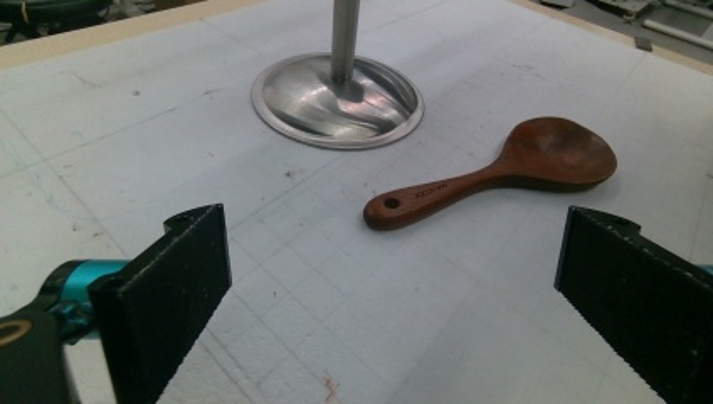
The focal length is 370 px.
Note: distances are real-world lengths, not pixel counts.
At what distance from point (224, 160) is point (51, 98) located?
0.15 meters

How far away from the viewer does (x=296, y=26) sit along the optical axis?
40.3 centimetres

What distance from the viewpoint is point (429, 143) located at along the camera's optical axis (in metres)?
0.29

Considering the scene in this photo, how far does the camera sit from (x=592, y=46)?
46.6cm

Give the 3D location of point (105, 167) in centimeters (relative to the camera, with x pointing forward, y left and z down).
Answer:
(23.4, 16.3, -2.2)

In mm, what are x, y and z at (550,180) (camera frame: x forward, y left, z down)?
(256, -136, -15)

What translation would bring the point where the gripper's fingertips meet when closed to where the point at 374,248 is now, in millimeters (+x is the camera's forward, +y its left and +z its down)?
(102, -1, 20)

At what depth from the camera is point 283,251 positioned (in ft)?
0.68

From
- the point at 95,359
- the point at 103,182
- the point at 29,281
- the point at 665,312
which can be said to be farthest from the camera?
the point at 103,182

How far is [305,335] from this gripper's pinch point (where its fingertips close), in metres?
0.09

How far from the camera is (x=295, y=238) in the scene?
21.4 centimetres

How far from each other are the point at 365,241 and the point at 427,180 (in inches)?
2.86

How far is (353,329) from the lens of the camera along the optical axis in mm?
181

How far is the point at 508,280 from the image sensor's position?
0.21 meters

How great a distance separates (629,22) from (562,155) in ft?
8.52

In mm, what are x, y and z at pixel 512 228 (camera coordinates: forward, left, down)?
(238, -102, 17)

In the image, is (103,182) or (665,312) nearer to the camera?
(665,312)

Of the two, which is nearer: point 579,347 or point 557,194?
point 579,347

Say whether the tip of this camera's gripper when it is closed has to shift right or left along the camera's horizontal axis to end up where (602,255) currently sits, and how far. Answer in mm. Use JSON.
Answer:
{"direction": "right", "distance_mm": 43}

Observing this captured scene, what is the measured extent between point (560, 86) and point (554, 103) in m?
0.04

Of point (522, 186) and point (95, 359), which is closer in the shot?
point (95, 359)

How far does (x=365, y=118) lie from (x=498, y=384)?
0.21m

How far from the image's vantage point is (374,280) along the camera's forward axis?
20.1cm

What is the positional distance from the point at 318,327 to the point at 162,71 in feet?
0.88

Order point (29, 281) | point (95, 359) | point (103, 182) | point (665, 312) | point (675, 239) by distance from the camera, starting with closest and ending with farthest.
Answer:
point (665, 312) < point (95, 359) < point (29, 281) < point (103, 182) < point (675, 239)

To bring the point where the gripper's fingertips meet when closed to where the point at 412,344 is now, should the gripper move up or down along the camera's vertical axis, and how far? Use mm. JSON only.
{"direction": "down", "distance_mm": 63}

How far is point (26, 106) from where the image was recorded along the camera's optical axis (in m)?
0.27
